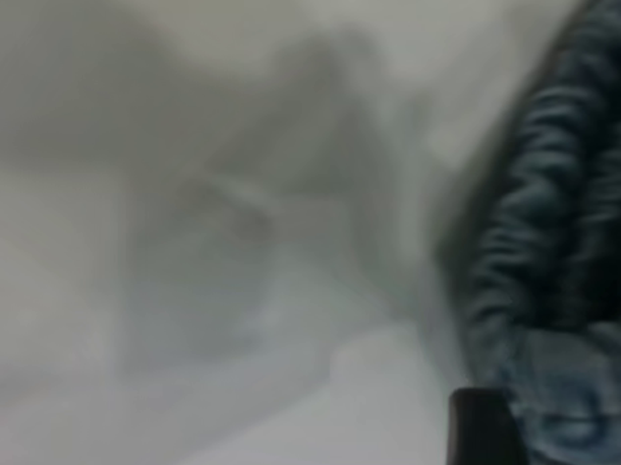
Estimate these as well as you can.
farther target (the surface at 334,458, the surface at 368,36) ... surface at 334,458
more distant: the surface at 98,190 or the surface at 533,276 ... surface at 533,276
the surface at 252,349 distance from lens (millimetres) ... 124
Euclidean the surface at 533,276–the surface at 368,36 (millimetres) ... 49
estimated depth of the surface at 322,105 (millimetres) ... 114
